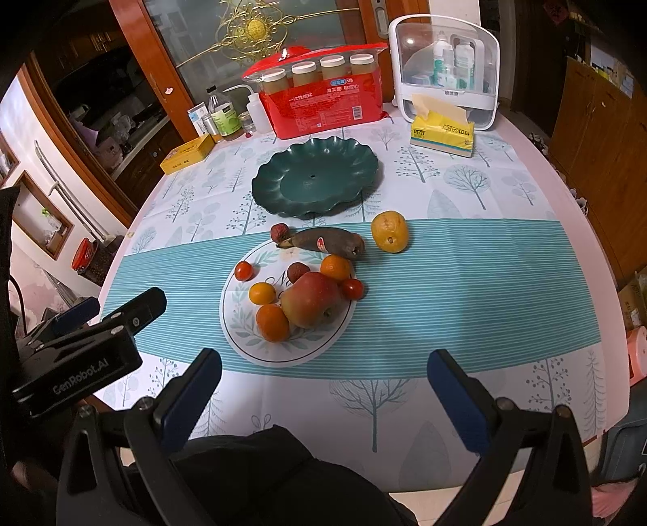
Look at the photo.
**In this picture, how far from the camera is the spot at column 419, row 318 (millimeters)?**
Around 281mm

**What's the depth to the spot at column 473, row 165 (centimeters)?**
Around 39.2cm

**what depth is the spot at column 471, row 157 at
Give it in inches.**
Around 15.9in

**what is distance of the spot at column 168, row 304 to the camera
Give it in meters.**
Around 0.376m

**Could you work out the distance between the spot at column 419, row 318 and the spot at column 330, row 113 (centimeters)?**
Around 51.0cm

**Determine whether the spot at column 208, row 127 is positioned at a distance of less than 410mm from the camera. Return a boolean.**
False

